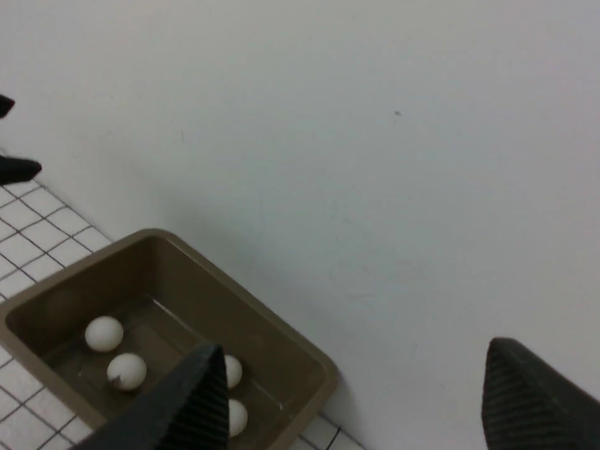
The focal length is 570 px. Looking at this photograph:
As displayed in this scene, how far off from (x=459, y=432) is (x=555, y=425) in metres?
0.554

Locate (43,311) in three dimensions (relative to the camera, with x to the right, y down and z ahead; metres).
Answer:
(-0.266, 0.091, 0.613)

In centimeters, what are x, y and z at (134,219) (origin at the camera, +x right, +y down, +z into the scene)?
(-21.2, -0.7, 75.0)

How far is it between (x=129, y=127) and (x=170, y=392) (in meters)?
0.618

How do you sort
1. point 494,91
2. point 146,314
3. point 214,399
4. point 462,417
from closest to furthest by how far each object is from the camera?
1. point 214,399
2. point 494,91
3. point 462,417
4. point 146,314

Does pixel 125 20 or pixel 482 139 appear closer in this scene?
pixel 482 139

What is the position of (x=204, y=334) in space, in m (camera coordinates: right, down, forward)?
(-0.120, 0.137, 0.720)

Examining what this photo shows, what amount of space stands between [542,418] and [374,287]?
0.482m

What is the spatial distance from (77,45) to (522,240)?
0.523 m

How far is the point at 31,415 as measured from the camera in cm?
60.4

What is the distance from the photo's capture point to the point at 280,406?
68.8cm

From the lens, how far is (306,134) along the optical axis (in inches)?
20.75

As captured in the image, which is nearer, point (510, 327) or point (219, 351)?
point (219, 351)

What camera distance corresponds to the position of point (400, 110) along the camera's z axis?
0.459m

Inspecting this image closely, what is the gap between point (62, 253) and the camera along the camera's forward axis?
768mm

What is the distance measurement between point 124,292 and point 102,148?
0.179 metres

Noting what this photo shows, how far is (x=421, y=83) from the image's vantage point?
438 millimetres

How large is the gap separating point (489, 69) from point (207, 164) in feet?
1.070

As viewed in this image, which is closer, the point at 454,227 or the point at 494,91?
the point at 494,91

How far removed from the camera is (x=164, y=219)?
713mm

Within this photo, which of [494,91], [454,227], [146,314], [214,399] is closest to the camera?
[214,399]

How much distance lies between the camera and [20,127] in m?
0.805

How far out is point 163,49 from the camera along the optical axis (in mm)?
584
